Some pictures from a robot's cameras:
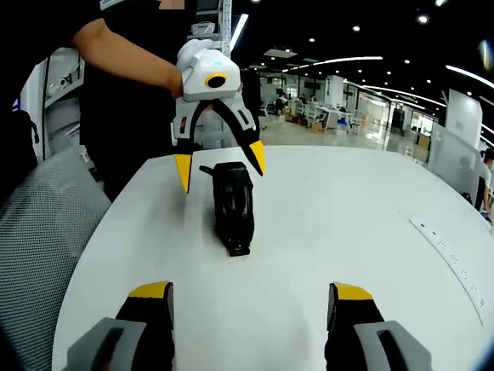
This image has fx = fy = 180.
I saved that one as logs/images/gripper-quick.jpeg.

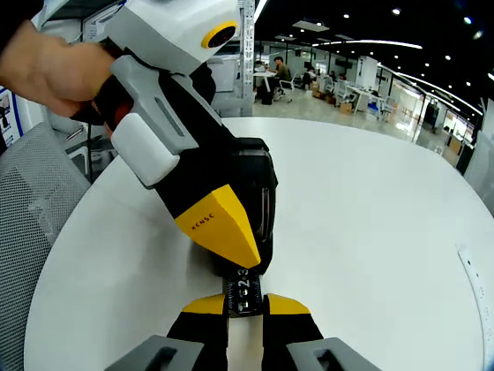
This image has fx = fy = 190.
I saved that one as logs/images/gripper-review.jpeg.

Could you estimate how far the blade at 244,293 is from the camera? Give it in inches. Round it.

It's 4 inches away.

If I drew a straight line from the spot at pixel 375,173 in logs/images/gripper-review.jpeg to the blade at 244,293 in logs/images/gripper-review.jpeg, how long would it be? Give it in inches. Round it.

Around 12 inches.

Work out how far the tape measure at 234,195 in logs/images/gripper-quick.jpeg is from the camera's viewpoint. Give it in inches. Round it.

Depth: 8 inches.

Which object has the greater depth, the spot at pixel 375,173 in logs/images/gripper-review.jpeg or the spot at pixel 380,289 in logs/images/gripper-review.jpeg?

The spot at pixel 375,173 in logs/images/gripper-review.jpeg is deeper.

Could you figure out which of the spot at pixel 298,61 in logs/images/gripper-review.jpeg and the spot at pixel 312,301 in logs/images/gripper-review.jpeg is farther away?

The spot at pixel 298,61 in logs/images/gripper-review.jpeg is further.

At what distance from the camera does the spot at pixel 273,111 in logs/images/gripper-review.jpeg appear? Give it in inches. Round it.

I'd say 132 inches.

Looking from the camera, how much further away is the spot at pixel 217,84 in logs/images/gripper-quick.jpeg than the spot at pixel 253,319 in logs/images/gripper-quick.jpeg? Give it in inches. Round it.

3 inches farther.

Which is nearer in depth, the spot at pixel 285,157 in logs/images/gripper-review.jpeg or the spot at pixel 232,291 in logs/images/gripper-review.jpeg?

The spot at pixel 232,291 in logs/images/gripper-review.jpeg is nearer.

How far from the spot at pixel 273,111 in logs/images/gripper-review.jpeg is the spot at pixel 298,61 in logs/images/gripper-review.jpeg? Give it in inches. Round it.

I get 125 inches.

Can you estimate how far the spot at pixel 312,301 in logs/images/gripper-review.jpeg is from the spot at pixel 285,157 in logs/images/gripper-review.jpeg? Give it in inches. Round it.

That's roughly 9 inches.

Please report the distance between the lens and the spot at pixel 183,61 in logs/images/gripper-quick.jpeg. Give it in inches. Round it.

Approximately 7 inches.

